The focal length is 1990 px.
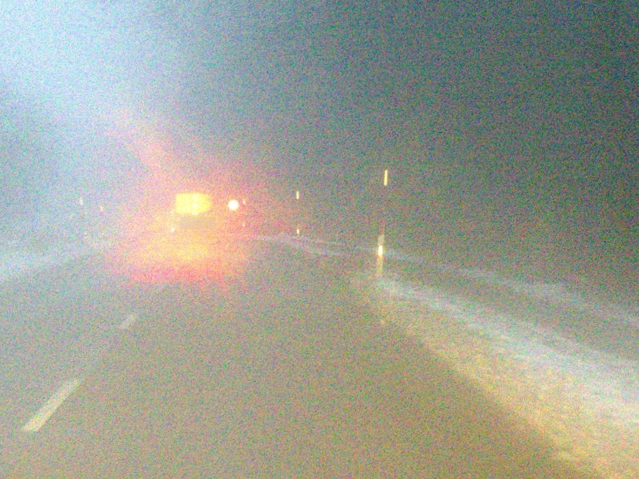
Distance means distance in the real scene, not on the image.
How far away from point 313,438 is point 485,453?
4.55 feet

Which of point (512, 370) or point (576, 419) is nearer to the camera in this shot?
point (576, 419)

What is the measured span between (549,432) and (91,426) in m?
3.22

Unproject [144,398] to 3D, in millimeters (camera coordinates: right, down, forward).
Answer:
(-1466, 1319, 16629)

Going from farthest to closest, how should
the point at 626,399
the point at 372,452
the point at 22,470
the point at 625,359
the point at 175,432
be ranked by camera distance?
the point at 625,359
the point at 626,399
the point at 175,432
the point at 372,452
the point at 22,470

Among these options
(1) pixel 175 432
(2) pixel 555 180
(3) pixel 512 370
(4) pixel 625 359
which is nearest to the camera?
(1) pixel 175 432

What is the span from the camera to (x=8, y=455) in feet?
40.5

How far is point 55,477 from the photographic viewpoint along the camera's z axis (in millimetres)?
11702

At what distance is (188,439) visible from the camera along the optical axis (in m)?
13.4

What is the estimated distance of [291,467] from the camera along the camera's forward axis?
1183 centimetres

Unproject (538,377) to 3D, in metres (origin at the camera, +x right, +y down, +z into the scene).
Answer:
(1.82, 1.15, 16.65)

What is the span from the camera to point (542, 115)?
43532 millimetres

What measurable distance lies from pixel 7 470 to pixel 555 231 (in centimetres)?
3292

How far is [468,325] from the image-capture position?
24.5 metres

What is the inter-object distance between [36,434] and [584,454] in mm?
3723

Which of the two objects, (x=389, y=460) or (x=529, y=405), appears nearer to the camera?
(x=389, y=460)

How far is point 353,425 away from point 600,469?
2684 millimetres

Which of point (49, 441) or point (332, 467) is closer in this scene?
point (332, 467)

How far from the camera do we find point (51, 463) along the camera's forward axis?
1218 cm

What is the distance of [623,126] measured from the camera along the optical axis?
36.3m

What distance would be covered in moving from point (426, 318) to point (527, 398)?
408 inches

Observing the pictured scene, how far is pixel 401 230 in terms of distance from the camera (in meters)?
40.9

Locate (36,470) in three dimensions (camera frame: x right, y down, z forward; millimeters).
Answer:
(-1691, 1370, 11852)
